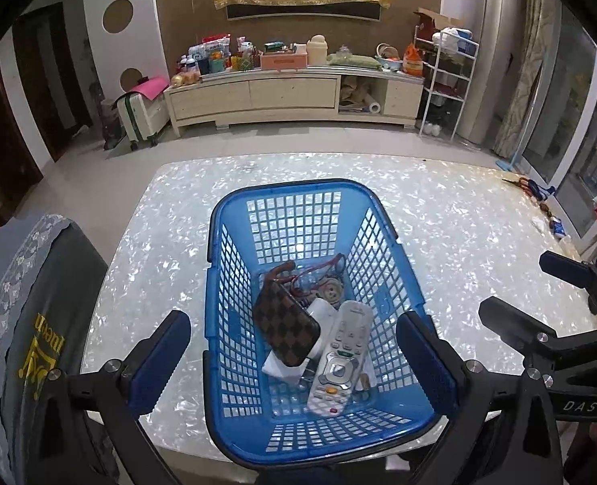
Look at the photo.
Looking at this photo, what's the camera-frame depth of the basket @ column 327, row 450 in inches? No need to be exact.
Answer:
5
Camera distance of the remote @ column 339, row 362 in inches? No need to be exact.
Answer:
10
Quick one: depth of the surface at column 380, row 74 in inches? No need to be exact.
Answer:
51
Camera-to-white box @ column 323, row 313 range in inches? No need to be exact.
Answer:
11
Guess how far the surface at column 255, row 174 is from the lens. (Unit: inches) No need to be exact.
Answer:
21
